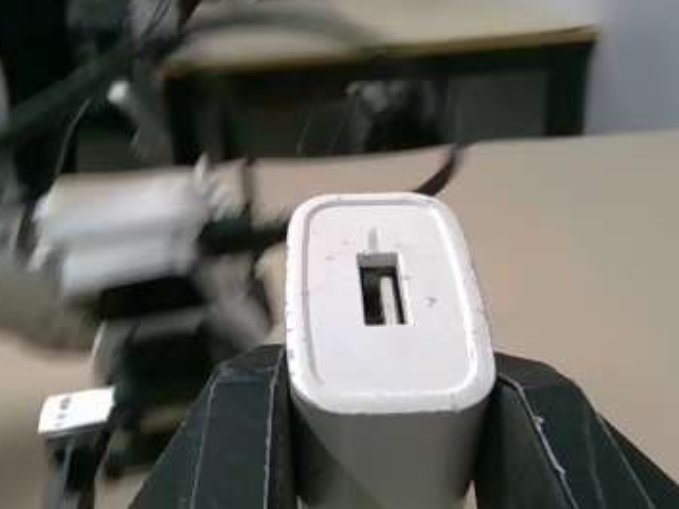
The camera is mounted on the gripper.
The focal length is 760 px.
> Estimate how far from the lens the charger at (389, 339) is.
9cm, roughly.
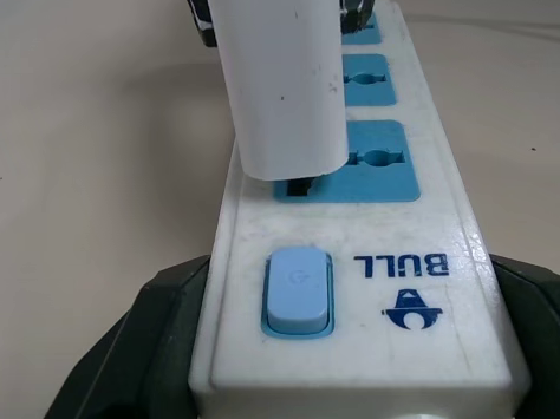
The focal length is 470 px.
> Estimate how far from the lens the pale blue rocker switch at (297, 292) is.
8cm, roughly.
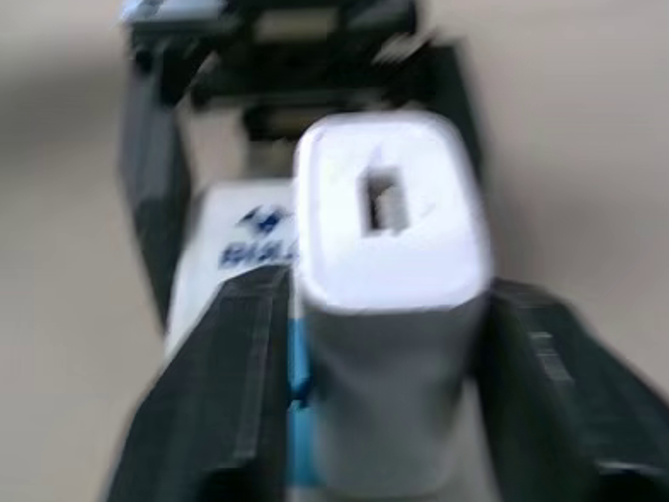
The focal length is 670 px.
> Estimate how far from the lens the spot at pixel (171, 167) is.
16cm, roughly.
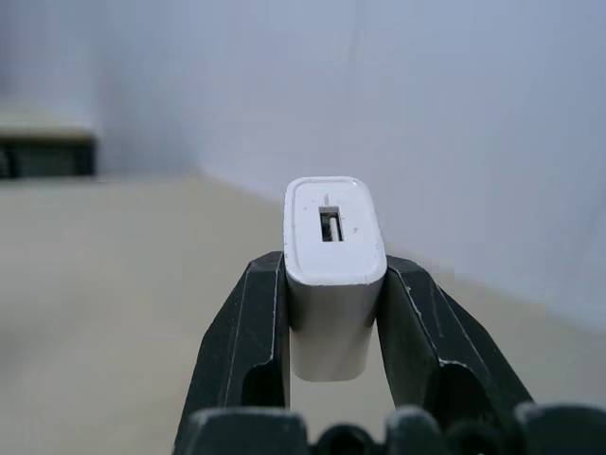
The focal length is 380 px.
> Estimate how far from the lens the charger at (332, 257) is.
8cm, roughly.
